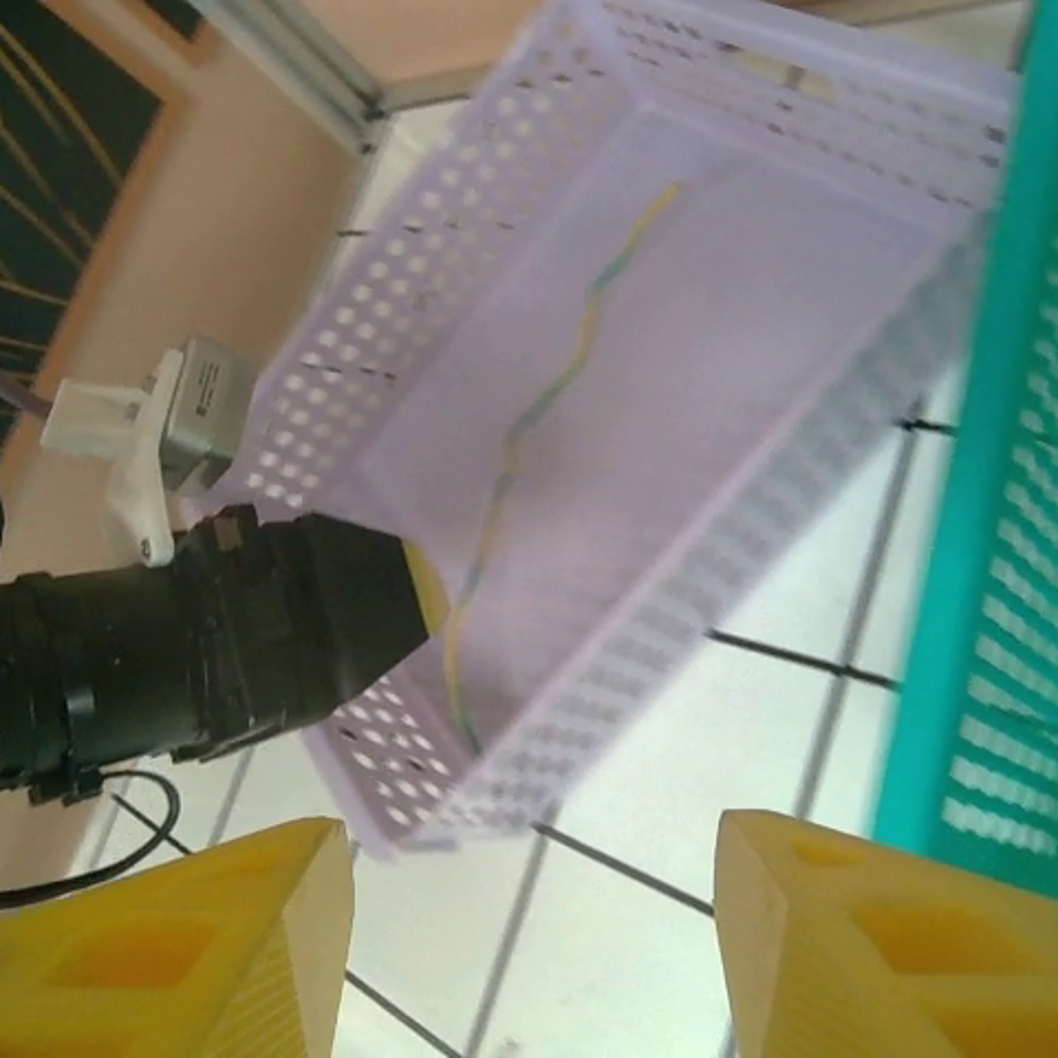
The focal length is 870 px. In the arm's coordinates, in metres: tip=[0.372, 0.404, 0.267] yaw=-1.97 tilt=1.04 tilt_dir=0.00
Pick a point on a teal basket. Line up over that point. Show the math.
Teal basket: pixel (1054, 750)
Spot straight below the gripper: (956, 920)
Error right in the picture ≈ 0.041 m
Error up in the picture ≈ 0.043 m
Picture right, in the arm's axes = (cos(yaw), sin(yaw)) = (cos(-1.97), sin(-1.97)) = (-0.389, -0.921)
Picture up, in the arm's axes = (-sin(yaw), cos(yaw)) = (0.921, -0.389)
Move = error right × picture right + error up × picture up = 0.041 × (-0.389, -0.921) + 0.043 × (0.921, -0.389) = (0.024, -0.054) m
Target = tip + move = (0.372, 0.404) + (0.024, -0.054) = (0.396, 0.350) m
Length of the move = √(0.024² + (-0.054)²) = 0.059 m
Already lined up (within 0.02 m)? 0.059 ≥ 0.02, so no
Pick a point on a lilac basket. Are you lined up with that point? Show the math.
Lilac basket: pixel (790, 303)
Spot straight below the gripper: (956, 920)
Error right in the picture ≈ -0.011 m
Error up in the picture ≈ 0.249 m
Picture right, in the arm's axes = (cos(yaw), sin(yaw)) = (cos(-1.97), sin(-1.97)) = (-0.389, -0.921)
Picture up, in the arm's axes = (-sin(yaw), cos(yaw)) = (0.921, -0.389)
Move = error right × picture right + error up × picture up = -0.011 × (-0.389, -0.921) + 0.249 × (0.921, -0.389) = (0.234, -0.087) m
Target = tip + move = (0.372, 0.404) + (0.234, -0.087) = (0.606, 0.317) m
Length of the move = √(0.234² + (-0.087)²) = 0.250 m
Lined up (within 0.02 m)? 0.250 ≥ 0.02, so no
